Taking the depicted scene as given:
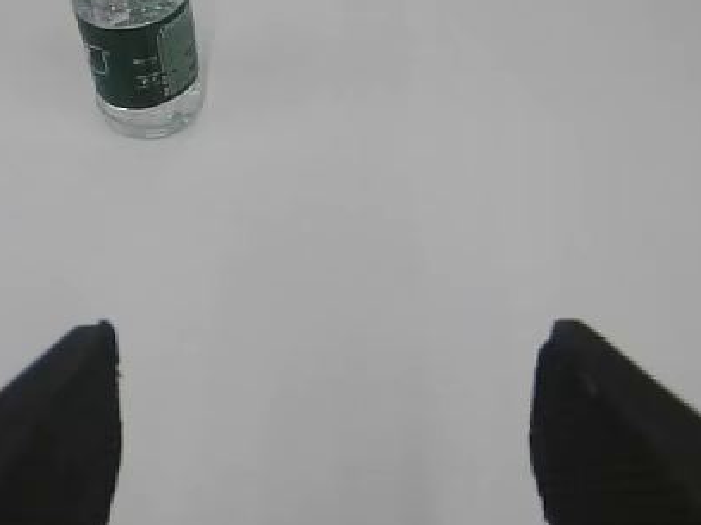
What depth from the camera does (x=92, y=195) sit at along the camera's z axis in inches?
16.64

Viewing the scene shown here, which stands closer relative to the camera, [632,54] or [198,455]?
[198,455]

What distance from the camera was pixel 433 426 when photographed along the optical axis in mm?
365

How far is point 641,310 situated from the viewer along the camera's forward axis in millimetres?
407

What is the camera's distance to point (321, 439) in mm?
358

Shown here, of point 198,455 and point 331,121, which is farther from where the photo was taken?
point 331,121

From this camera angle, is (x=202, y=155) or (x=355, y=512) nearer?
(x=355, y=512)

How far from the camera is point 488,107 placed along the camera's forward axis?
1.575 feet

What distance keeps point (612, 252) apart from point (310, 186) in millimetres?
154

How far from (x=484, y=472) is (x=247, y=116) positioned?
22.6 cm

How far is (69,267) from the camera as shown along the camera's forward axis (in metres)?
0.397

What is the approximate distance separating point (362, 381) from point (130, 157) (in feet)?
0.569

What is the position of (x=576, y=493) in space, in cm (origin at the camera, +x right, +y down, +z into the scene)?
(2.8, 2.8, 10.9)

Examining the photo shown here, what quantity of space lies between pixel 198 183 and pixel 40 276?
0.090 m

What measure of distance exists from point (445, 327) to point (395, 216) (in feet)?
0.221

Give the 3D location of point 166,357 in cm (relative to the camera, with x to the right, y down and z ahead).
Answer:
(-8.0, 4.1, 37.4)

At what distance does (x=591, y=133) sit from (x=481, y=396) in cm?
18.2

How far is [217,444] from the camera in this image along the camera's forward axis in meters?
0.353

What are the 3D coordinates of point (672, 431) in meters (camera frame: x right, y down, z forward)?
(0.033, 0.017, 0.091)

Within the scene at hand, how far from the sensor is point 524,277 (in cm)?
41.2

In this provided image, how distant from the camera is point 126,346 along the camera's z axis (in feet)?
1.232
